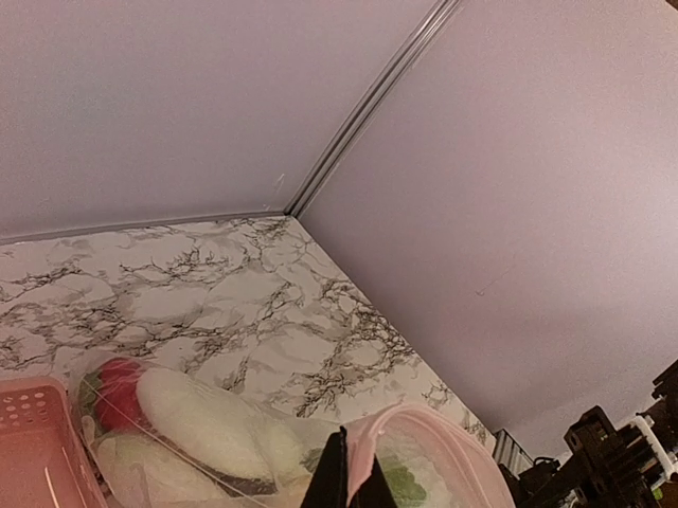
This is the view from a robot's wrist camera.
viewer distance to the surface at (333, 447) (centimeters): 8.1
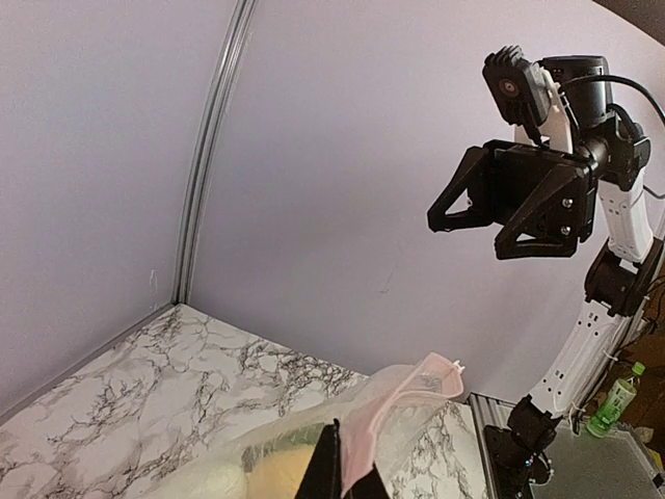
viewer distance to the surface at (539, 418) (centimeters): 46.6
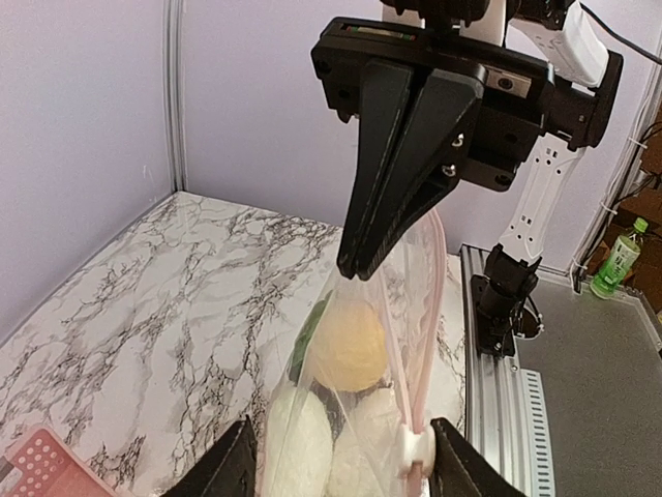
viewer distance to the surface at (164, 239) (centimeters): 65.2
